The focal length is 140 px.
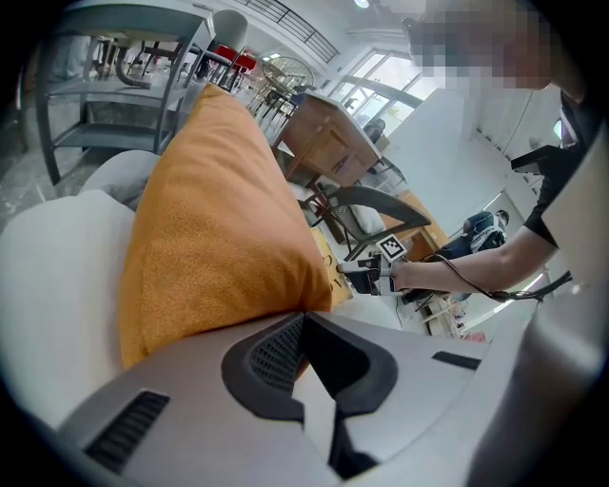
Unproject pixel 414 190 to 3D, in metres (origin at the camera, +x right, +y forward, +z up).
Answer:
(2.216, 2.419, 1.000)

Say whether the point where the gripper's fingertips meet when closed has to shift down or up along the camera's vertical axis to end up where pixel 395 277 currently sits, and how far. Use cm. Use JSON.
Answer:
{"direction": "down", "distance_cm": 4.6}

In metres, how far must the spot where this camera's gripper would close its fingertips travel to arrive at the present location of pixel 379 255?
0.317

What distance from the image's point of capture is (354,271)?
1.189ft

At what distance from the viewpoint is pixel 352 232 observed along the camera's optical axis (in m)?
0.703

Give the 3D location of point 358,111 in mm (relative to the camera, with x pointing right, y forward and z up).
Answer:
(1719, 3545, 4100)

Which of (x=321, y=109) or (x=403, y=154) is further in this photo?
(x=403, y=154)

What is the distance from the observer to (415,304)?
1956 millimetres

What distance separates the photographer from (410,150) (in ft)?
7.869

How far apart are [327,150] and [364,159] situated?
1.160 feet

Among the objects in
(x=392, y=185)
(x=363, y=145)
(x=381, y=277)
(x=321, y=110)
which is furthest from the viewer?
(x=392, y=185)

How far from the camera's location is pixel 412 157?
7.838ft

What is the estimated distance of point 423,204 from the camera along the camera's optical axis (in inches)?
90.96

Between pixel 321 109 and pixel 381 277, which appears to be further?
pixel 321 109

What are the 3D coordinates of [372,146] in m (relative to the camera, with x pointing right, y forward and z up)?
(0.493, 0.883, 0.676)

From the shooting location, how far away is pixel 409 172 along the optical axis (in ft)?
8.061

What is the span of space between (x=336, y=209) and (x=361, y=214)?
0.235m

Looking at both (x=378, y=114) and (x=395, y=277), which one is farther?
(x=378, y=114)

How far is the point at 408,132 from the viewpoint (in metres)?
2.375

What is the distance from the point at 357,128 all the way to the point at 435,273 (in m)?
0.866

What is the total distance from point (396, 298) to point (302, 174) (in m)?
1.892

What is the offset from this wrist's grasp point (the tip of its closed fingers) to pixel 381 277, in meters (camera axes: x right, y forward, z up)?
(0.191, 0.234, -0.043)

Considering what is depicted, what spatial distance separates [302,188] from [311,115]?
0.616m

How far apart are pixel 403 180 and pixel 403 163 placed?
455 millimetres

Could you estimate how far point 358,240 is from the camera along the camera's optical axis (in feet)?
2.318

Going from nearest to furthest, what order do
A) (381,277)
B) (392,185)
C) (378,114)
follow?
(381,277) < (392,185) < (378,114)
